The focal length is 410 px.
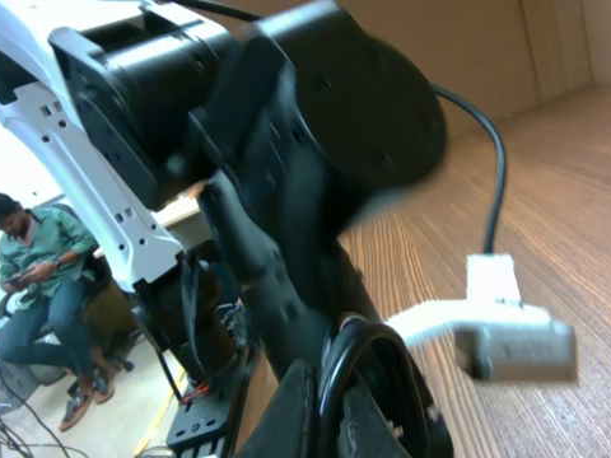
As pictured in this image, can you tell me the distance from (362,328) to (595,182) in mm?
556

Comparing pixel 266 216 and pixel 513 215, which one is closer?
pixel 266 216

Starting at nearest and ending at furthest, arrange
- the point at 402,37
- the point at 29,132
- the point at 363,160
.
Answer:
the point at 363,160 → the point at 29,132 → the point at 402,37

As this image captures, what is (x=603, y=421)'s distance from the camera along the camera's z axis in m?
0.261

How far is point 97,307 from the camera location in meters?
2.351

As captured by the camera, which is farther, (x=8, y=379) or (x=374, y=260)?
(x=8, y=379)

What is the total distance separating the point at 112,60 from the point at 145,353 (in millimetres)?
2552

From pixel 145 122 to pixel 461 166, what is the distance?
680mm

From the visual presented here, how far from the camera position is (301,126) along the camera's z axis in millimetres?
114

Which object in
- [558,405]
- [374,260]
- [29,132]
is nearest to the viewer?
[558,405]

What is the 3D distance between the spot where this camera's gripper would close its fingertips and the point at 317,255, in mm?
69

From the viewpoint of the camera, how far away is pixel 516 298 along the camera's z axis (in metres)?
0.170

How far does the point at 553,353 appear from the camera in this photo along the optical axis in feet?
0.527

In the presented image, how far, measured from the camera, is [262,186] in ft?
0.488

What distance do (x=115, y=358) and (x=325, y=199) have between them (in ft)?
8.608

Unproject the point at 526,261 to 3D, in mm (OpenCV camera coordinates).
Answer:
(240, 35, 434)

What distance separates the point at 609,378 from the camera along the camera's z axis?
28.4 centimetres

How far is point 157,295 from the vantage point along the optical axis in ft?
1.316

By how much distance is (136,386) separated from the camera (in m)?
2.173

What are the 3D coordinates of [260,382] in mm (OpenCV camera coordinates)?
(-50, 171, 464)

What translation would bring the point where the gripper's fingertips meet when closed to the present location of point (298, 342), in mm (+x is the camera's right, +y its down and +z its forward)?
(-7, 12, 76)

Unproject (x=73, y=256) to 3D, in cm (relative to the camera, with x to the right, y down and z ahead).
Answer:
(-125.5, 14.8, 229.0)

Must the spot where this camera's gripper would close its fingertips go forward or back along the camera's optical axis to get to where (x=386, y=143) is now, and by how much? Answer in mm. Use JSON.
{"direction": "forward", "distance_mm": 23}

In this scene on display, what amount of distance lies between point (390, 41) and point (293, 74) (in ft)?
2.640

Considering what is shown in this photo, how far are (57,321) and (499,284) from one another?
2413mm

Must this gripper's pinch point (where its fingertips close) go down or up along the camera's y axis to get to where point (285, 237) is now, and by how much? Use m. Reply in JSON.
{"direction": "up", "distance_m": 0.032}
